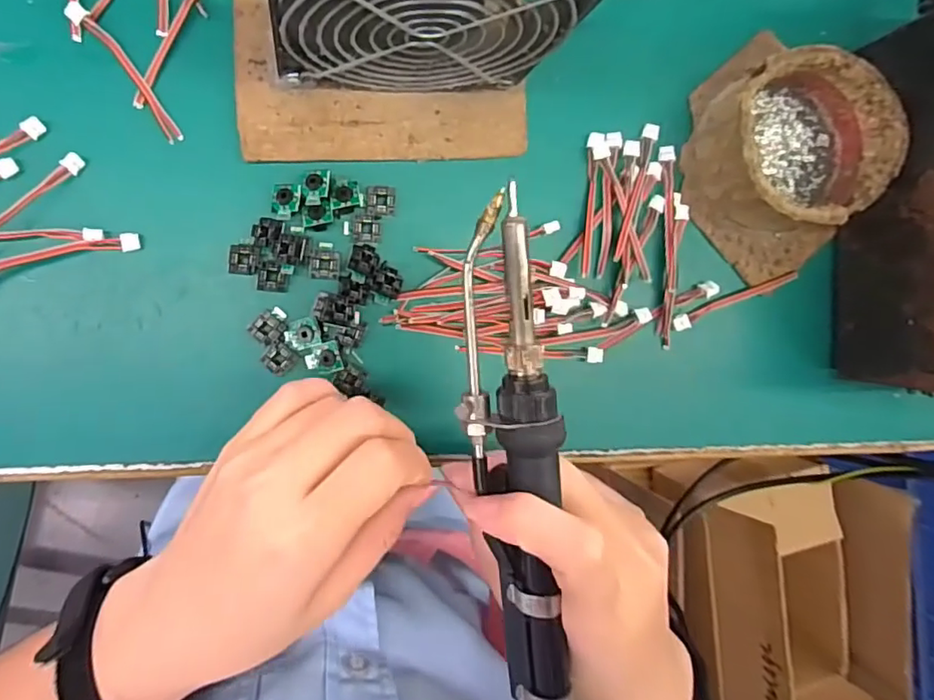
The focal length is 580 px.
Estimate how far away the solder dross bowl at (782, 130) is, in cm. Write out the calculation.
Edges: (687, 140), (909, 140)
Real span: about 11.3 cm
Span in pixels = 909 - 687 = 222 px
Depth = focal length * real span / span in pixels = 580 * 11.3 / 222 = 29.5 cm
